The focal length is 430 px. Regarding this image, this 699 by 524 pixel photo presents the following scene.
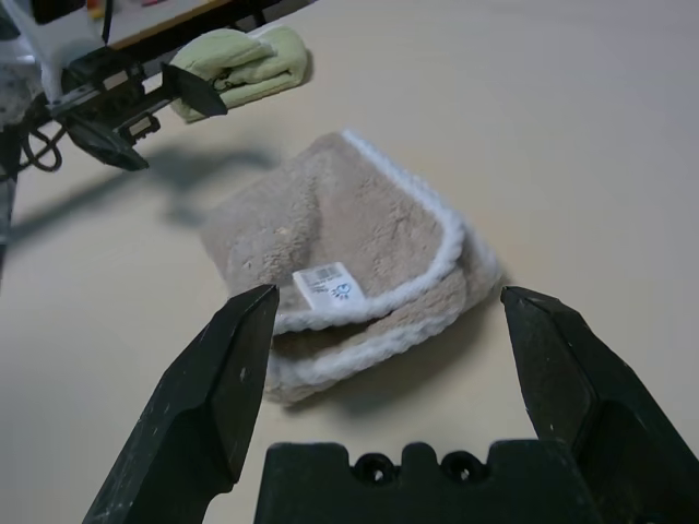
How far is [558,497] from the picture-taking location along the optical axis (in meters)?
0.058

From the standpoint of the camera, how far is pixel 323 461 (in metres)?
0.064

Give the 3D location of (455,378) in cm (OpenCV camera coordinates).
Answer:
(5.3, 5.3, 20.1)

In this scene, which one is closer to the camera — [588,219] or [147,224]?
[588,219]

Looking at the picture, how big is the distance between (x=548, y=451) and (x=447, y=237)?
145mm

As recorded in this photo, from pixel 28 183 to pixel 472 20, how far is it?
55.6 cm

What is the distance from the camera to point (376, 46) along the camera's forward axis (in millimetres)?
518

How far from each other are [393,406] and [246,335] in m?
0.122

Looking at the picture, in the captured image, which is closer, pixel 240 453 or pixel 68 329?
pixel 240 453

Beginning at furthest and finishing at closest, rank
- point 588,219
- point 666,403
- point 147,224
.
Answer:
point 147,224 → point 588,219 → point 666,403

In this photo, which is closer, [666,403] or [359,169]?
[666,403]

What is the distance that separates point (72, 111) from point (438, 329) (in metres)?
0.300

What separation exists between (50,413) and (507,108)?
1.271 feet

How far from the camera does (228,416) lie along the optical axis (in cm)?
8.5

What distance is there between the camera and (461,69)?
0.419m

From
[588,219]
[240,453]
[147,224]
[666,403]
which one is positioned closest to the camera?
[240,453]

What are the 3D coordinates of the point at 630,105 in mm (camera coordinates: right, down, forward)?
(213, -119, 312)

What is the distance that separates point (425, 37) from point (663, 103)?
0.919ft

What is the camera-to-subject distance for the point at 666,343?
0.616 feet

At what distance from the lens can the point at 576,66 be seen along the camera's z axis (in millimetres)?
369

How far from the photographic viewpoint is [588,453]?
8.1 centimetres

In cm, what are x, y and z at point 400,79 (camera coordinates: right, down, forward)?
(5.9, -19.2, 43.5)

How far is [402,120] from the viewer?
1.235 ft
